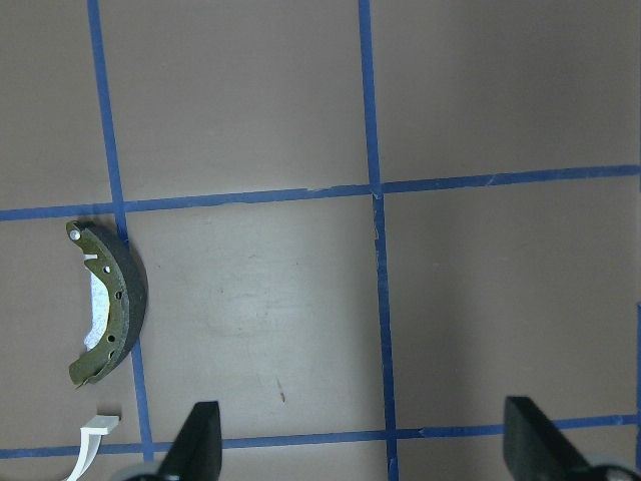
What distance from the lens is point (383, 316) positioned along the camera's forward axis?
0.439m

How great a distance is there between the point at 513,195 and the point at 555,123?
0.238 ft

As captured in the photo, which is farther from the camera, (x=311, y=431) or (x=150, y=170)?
(x=311, y=431)

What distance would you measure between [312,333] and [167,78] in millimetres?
268

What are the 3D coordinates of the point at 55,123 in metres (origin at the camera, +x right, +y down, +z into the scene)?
(-0.245, -0.109, 0.424)

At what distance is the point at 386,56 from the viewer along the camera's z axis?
410 millimetres

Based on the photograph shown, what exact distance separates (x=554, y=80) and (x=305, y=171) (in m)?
0.234

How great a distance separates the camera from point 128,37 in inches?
16.26

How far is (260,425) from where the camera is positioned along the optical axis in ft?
1.496

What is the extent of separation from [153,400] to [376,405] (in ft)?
0.713

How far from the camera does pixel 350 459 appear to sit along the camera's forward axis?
1.502ft

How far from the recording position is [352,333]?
442 mm

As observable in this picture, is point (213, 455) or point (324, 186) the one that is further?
point (324, 186)

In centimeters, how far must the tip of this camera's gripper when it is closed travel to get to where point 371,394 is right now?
30.4

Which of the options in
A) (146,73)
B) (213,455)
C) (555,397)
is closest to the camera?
(213,455)

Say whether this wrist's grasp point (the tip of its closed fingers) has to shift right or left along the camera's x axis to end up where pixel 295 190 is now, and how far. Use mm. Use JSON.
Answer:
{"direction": "left", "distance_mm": 37}

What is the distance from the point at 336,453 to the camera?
1.501ft

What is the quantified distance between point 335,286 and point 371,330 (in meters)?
0.055

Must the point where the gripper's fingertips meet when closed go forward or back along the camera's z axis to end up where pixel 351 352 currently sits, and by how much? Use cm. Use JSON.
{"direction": "forward", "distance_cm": 28.4}

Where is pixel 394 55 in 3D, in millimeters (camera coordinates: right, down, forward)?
(63, -165, 410)

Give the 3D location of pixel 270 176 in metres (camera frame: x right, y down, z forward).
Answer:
(-0.048, -0.060, 0.426)

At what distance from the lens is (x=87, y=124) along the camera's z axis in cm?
42.4

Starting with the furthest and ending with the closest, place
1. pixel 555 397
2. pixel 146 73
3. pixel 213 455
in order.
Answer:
pixel 555 397 → pixel 146 73 → pixel 213 455

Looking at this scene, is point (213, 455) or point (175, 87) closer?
point (213, 455)

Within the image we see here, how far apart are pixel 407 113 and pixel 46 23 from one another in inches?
13.08

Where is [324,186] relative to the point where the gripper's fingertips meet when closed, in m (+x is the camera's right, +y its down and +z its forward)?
(-0.012, -0.108, 0.265)

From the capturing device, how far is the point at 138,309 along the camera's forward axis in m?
0.433
